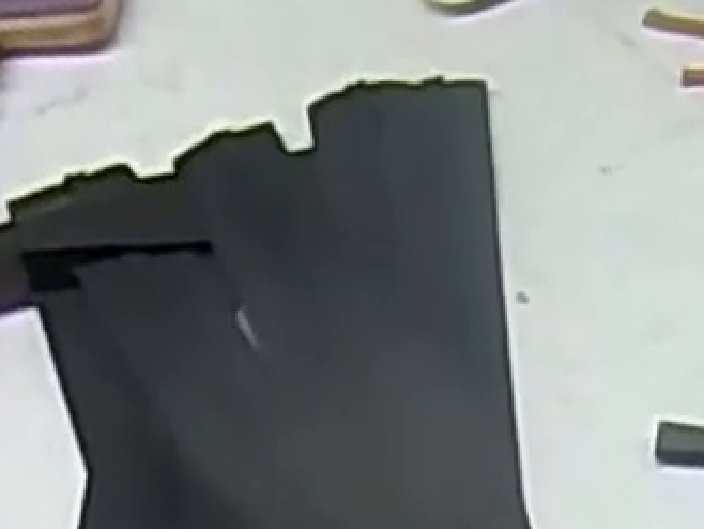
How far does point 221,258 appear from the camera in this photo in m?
0.444

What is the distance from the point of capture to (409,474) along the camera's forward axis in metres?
0.393

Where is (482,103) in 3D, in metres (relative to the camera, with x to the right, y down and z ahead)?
(0.037, -0.045, 0.471)

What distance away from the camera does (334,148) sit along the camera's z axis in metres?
0.468

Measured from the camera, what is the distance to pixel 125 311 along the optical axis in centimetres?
43.5

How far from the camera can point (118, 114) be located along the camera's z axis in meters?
0.495

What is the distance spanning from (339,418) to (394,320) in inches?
1.32

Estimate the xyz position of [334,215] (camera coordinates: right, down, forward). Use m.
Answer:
(-0.004, -0.013, 0.451)

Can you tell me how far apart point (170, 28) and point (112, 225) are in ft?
0.278

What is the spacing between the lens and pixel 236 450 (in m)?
0.405

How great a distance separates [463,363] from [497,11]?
0.127 m

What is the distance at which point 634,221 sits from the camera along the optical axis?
0.443 meters

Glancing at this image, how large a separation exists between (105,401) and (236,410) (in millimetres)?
33

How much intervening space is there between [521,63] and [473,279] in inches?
3.17

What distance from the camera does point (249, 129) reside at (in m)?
0.475

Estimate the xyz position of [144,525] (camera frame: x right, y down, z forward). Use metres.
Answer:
(-0.049, 0.062, 0.394)

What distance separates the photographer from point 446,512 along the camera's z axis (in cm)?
38.5
